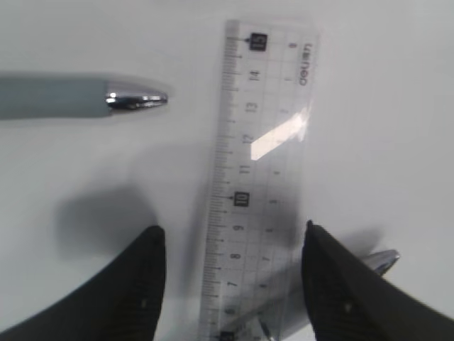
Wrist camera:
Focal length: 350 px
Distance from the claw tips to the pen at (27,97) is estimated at 8 centimeters.
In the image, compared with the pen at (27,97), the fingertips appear lower.
